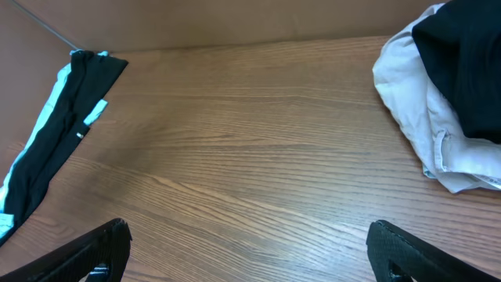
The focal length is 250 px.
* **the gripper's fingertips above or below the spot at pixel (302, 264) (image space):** above
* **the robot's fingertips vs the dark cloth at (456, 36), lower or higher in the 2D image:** lower
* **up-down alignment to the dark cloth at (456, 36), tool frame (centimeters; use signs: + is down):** -5.9
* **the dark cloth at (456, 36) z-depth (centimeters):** 28.6
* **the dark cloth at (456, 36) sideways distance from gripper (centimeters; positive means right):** +23.5
